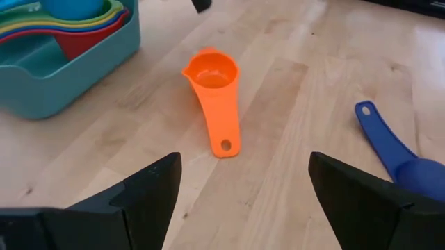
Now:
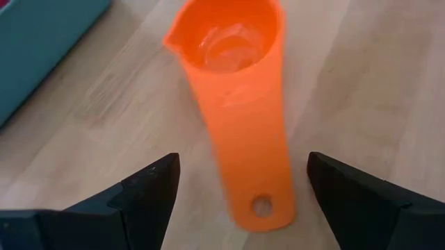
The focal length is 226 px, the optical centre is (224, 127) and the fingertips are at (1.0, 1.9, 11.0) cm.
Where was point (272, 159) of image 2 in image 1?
[231, 125]
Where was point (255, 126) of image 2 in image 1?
[225, 111]
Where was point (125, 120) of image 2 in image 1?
[150, 110]
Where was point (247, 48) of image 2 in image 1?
[221, 80]
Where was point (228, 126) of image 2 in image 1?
[212, 110]
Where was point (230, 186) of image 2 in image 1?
[211, 136]
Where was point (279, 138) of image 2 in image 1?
[235, 118]
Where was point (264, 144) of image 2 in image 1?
[228, 119]
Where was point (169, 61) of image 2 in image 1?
[175, 84]
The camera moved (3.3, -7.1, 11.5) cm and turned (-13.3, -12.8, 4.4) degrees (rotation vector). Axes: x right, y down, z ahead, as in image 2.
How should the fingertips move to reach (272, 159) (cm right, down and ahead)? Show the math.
In image 1: (231, 125)
Lens distortion: small
Without the rotation = (231, 125) rotated by (13.3, 12.8, -4.4) degrees = (282, 68)
Shift in y = 68 − 159 = -91 px
Pixels from centre = 68 − 127 = -59 px
Depth = (focal length × move down − pixels from centre × move ahead) / shift = (226 × (-7.1) − (-59) × 11.5) / (-91) = (-1604.6 − (-678.5)) / (-91) = -926.1 / (-91) = 10.2 cm
Right of the camera = (x − centre x) × depth / focal length = (272 − 224) × 10.2 / 226 = 2.2 cm
Down from the camera = (y − centre y) × depth / focal length = (159 − 127) × 10.2 / 226 = 1.4 cm
From the fingertips = (right, down, depth) − fingertips = (2.2, 1.4, 10.2) − (1.0, 1.9, 11.0) = (1.2, -0.5, -0.8) cm
Is that point where the fingertips would close? yes
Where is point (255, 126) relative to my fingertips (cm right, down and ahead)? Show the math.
In image 1: (225, 111)
Lens distortion: small
Without the rotation = (225, 111) rotated by (13.3, 12.8, -4.4) degrees = (274, 53)
Shift in y = 53 − 126 = -73 px
Pixels from centre = 53 − 127 = -74 px
Depth = (focal length × move down − pixels from centre × move ahead) / shift = (226 × (-7.1) − (-74) × 11.5) / (-73) = (-1604.6 − (-851)) / (-73) = -753.6 / (-73) = 10.3 cm
Right of the camera = (x − centre x) × depth / focal length = (255 − 224) × 10.3 / 226 = 1.4 cm
Down from the camera = (y − centre y) × depth / focal length = (126 − 127) × 10.3 / 226 = 0.0 cm
From the fingertips = (right, down, depth) − fingertips = (1.4, 0.0, 10.3) − (1.0, 1.9, 11.0) = (0.4, -1.9, -0.7) cm
Is that point where the fingertips would close? no
